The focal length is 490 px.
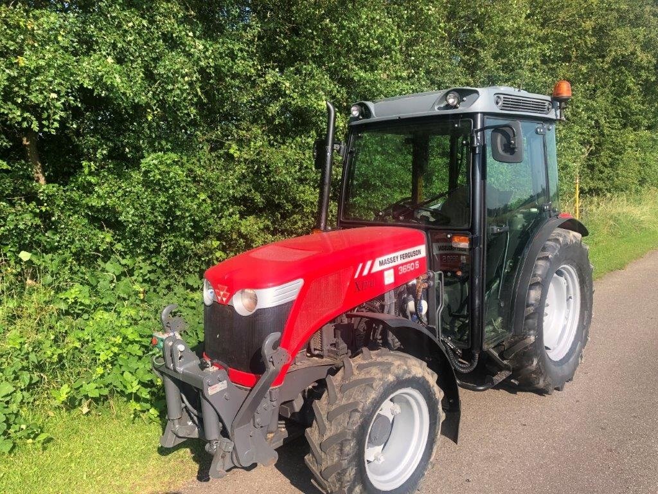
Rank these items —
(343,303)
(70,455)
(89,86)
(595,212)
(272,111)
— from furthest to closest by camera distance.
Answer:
(595,212), (272,111), (89,86), (70,455), (343,303)

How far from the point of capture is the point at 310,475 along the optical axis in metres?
2.91

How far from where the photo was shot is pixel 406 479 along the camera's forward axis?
8.86 ft

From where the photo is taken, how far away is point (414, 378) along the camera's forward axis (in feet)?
8.52

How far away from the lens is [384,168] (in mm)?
3621

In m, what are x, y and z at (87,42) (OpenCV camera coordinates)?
(-2.13, -1.81, 4.28)

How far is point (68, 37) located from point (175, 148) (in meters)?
1.60

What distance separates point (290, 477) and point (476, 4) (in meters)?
9.20

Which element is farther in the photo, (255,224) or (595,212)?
(595,212)

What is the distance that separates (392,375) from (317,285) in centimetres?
60

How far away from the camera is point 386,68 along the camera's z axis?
22.3 ft

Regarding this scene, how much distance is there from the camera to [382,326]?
111 inches

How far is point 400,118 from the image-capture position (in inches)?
130

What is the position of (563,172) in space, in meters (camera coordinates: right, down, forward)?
(5.27, -1.68, 10.91)

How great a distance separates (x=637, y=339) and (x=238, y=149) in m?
4.85

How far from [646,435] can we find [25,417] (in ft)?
13.4

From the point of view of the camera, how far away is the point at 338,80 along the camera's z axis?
6.71 meters

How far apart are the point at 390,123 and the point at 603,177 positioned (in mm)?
13531

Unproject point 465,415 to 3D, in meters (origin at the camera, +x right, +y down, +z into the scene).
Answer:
(1.00, 1.24, 3.56)

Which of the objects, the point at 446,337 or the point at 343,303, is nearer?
the point at 343,303

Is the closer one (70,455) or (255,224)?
(70,455)

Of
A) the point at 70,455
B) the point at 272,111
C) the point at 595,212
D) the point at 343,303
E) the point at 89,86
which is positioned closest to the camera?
the point at 343,303

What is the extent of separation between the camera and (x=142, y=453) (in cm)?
308
